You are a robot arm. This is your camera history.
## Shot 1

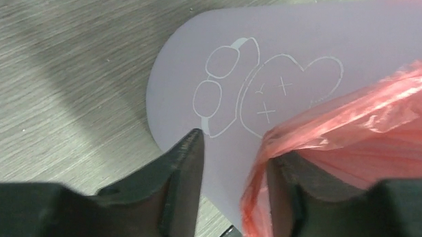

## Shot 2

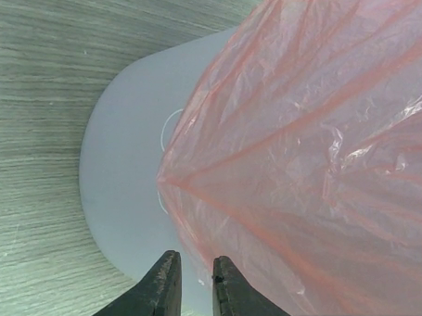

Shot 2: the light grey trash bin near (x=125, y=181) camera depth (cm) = 22.8
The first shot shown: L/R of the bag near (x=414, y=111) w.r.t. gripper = right
